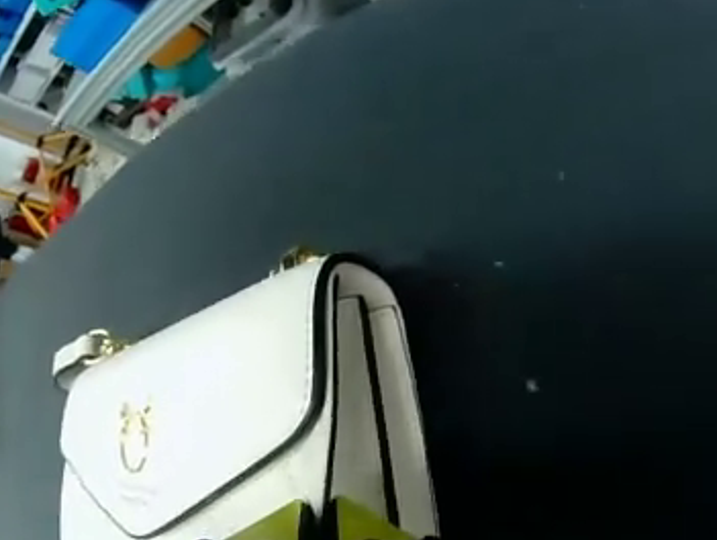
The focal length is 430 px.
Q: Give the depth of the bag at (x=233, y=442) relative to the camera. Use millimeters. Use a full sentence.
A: From where the picture was taken, the bag at (x=233, y=442) is about 126 mm away.
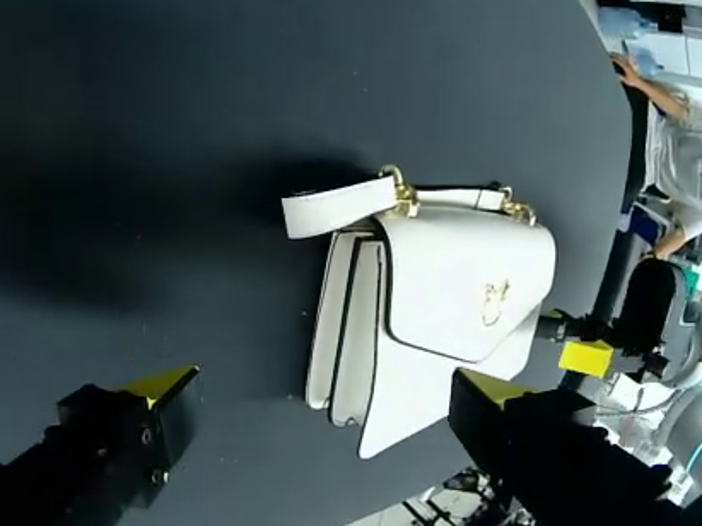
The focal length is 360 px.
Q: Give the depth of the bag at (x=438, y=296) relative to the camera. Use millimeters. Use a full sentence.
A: From where the picture was taken, the bag at (x=438, y=296) is about 184 mm away.
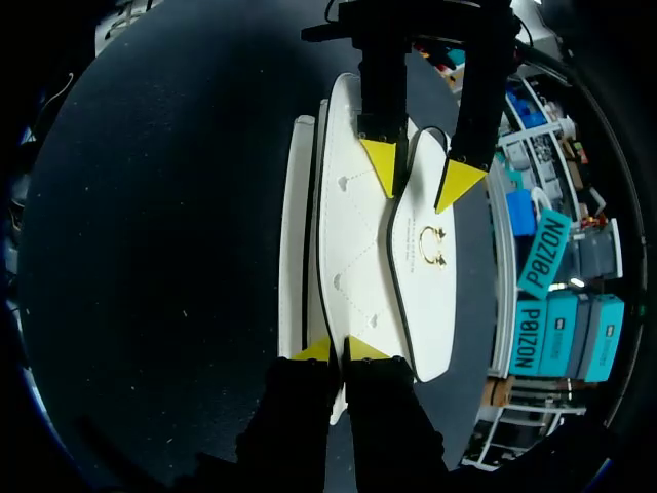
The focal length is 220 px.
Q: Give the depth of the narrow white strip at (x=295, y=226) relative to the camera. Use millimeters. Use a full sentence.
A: From where the picture was taken, the narrow white strip at (x=295, y=226) is about 134 mm away.
